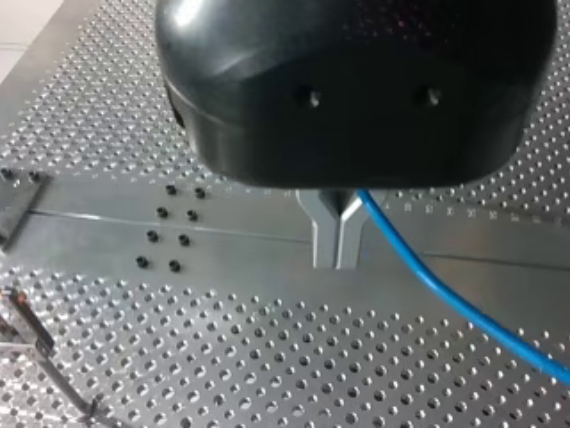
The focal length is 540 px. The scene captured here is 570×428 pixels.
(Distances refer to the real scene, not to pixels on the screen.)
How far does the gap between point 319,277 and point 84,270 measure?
8.30 inches

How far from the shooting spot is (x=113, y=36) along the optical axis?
73.0cm

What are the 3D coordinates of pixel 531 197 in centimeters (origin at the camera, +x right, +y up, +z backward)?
(24.2, 1.7, -53.0)

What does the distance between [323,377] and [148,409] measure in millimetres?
134

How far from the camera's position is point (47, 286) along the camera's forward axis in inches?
18.83

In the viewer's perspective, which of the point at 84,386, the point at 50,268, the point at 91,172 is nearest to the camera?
the point at 84,386

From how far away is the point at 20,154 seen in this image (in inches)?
23.17

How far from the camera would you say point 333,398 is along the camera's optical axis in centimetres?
40.5

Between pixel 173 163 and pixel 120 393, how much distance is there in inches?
9.83

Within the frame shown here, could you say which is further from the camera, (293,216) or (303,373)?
(293,216)

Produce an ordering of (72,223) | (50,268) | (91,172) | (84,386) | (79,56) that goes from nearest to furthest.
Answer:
(84,386), (50,268), (72,223), (91,172), (79,56)

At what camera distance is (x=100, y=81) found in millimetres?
670

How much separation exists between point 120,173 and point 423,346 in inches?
13.62

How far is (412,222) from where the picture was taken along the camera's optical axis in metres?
0.51

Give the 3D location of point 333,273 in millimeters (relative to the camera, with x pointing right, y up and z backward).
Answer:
(44, -53, -478)

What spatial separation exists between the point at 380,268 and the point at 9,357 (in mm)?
316

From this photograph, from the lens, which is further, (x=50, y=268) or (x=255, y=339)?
(x=50, y=268)

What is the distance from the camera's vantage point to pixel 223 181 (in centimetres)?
55.7

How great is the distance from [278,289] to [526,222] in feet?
0.80

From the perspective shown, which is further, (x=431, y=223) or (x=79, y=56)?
(x=79, y=56)

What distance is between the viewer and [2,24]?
1.83 m

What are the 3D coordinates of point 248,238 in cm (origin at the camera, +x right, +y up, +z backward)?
(-3.4, -2.3, -50.7)

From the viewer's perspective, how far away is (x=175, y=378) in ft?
1.37
